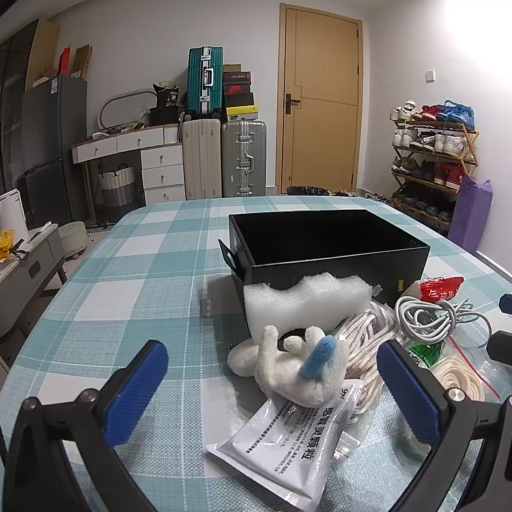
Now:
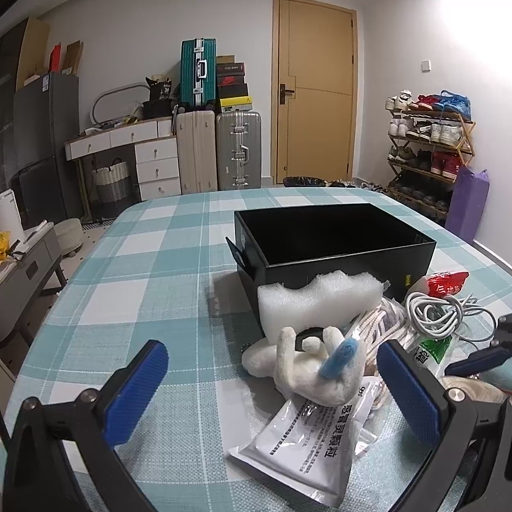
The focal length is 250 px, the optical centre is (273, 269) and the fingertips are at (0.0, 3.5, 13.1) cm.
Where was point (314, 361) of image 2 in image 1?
[296, 361]
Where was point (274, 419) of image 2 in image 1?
[254, 417]
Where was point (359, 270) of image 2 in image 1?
[347, 273]
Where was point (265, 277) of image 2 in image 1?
[251, 277]
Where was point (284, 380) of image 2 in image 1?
[264, 378]
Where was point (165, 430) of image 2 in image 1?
[147, 424]
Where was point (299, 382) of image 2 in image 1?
[279, 380]
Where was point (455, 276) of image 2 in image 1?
[449, 281]
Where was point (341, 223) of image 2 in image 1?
[336, 229]
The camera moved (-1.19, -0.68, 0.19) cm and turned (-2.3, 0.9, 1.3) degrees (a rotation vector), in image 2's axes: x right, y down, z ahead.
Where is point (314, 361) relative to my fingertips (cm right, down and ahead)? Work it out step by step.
In image 1: (296, 361)
Lens distortion: too large to triangulate
Depth by eye ≈ 13.3 cm
Right of the camera ≈ 2.3 cm
Down from the camera ≈ 5.2 cm
From the fingertips = (right, down, depth) - fingertips = (2.3, 5.2, 13.3) - (0.0, 3.5, 13.1) = (2.3, 1.7, 0.2) cm
Between the fingers? maybe
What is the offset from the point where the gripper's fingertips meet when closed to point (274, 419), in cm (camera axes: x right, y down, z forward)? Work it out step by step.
In image 1: (254, 417)
Lens distortion: too large to triangulate
Depth by eye ≈ 12.2 cm
Right of the camera ≈ 0.1 cm
Down from the camera ≈ 8.4 cm
From the fingertips = (right, down, depth) - fingertips = (0.1, 8.4, 12.2) - (0.0, 3.5, 13.1) = (0.1, 4.9, -0.9) cm
Between the fingers? no
